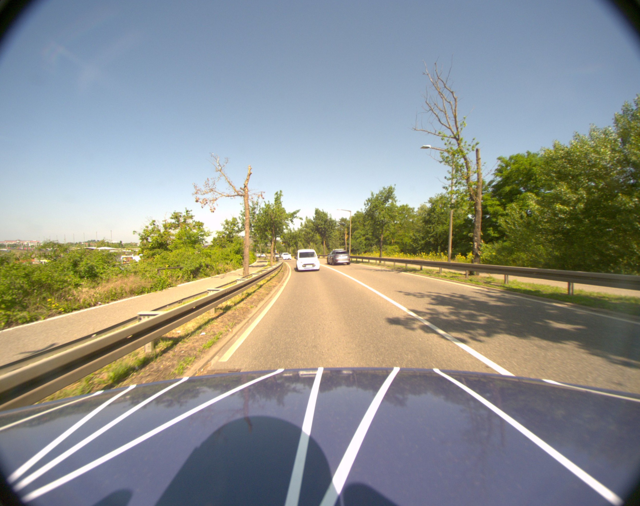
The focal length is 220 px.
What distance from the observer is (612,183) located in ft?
33.3

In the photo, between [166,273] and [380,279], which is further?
[380,279]

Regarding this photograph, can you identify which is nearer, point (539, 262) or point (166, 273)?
point (166, 273)

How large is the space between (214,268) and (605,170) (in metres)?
19.5

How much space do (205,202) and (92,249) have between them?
4.50 metres

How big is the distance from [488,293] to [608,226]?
644 cm

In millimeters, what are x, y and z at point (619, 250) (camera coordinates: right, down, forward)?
(13024, -221, 9808)

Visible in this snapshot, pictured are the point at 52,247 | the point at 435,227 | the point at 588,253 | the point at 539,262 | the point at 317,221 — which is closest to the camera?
the point at 52,247

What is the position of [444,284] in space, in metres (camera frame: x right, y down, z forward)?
(5.47, 1.27, 9.96)

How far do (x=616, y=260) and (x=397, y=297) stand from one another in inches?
369

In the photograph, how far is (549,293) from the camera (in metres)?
7.04

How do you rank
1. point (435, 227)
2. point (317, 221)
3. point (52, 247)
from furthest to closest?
point (317, 221)
point (435, 227)
point (52, 247)

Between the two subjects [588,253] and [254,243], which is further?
[254,243]

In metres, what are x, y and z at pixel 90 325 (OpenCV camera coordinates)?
(-5.09, 1.53, 4.95)

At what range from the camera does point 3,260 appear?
217 inches

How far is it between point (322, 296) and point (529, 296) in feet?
21.1

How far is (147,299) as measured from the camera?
754 centimetres

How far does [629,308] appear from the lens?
17.1 ft

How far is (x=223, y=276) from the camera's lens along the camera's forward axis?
1471 cm

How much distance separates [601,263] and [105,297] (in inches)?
788

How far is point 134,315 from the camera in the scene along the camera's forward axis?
5719 millimetres

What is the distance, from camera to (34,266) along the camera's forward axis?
5.19m

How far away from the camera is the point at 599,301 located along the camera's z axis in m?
6.05
